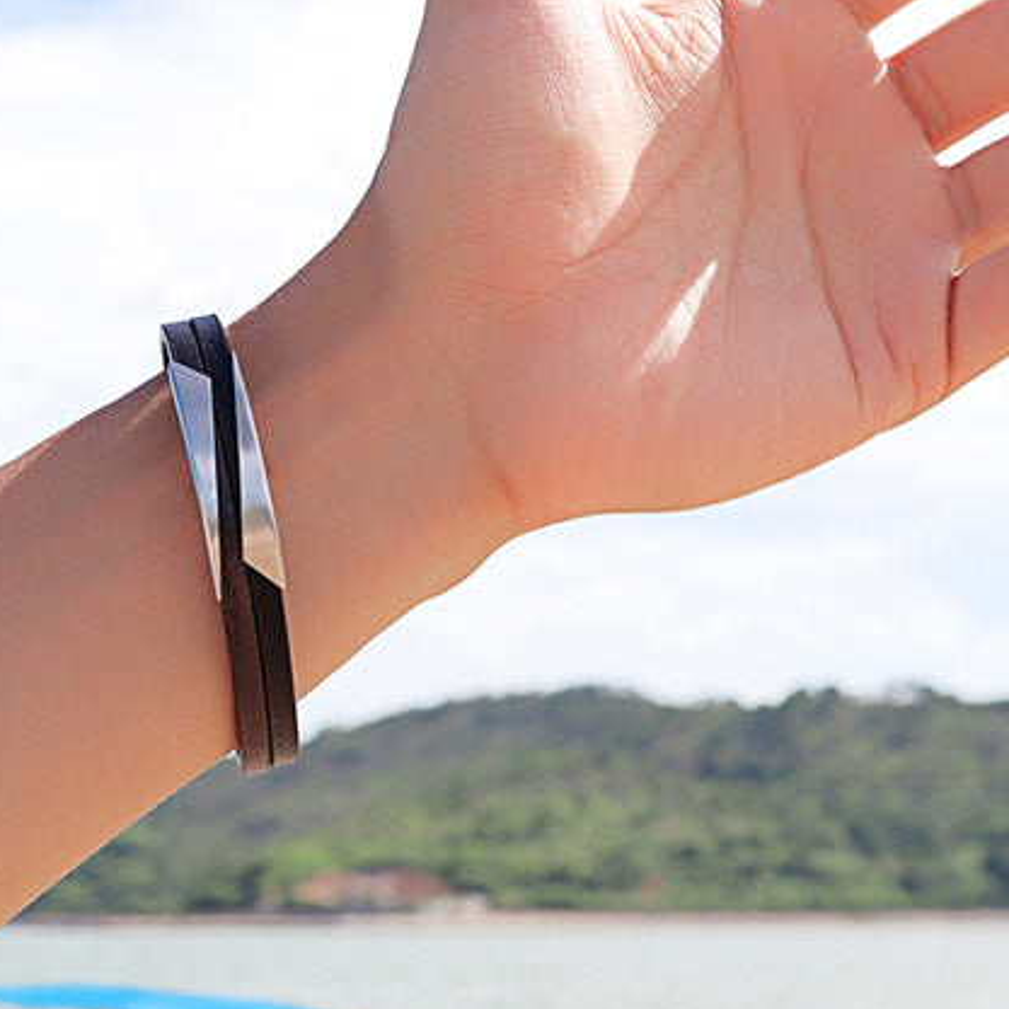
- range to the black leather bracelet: 419 millimetres
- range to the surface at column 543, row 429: 465 millimetres
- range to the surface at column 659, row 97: 507 millimetres
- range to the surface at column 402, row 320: 461 millimetres
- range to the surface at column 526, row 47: 489 millimetres
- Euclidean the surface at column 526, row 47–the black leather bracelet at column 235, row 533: 116 millimetres
